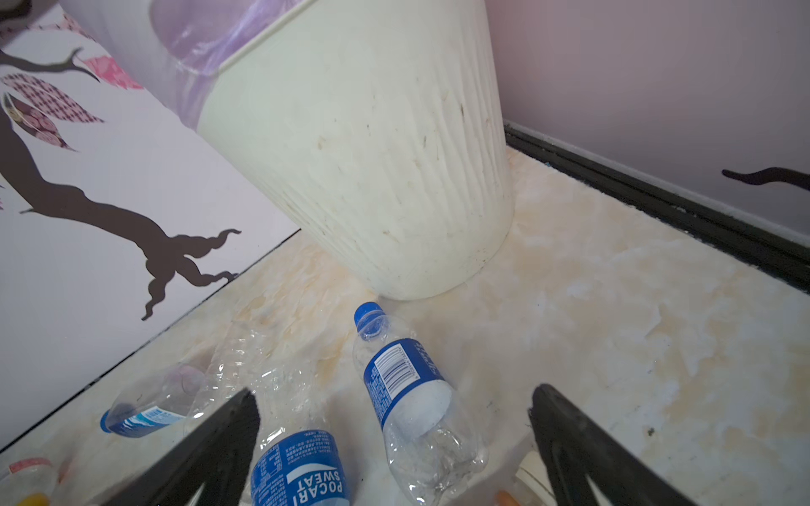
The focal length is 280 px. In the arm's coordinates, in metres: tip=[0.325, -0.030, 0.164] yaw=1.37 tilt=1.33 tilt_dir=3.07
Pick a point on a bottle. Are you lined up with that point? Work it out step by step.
Bottle: pixel (392, 373)
Where the gripper would land, going straight down: (508, 492)
Offset right in the picture: about -0.054 m
Offset up in the picture: about 0.060 m
Picture right, in the arm's axes = (cos(yaw), sin(yaw)) = (cos(1.37), sin(1.37)) = (0.199, 0.980)
Picture up, in the arm's axes = (-sin(yaw), cos(yaw)) = (-0.980, 0.199)
Move = offset right * picture right + offset up * picture up = -0.054 * (0.199, 0.980) + 0.060 * (-0.980, 0.199) = (-0.070, -0.041) m
Target = tip + move = (0.325, -0.030) + (-0.070, -0.041) = (0.255, -0.071) m
Length of the move = sqrt((-0.070)^2 + (-0.041)^2) = 0.081 m
Lined up (within 0.02 m)? 0.081 >= 0.02, so no
